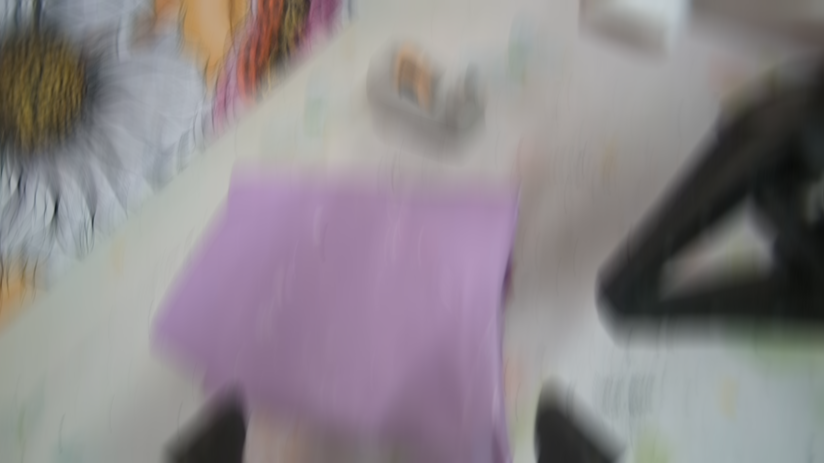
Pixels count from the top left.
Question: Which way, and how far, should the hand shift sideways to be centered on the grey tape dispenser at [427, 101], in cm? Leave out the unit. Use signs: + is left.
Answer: -3.8

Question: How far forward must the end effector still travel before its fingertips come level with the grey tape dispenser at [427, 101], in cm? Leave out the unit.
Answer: 29.1

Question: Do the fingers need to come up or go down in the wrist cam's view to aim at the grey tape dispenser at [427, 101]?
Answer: up

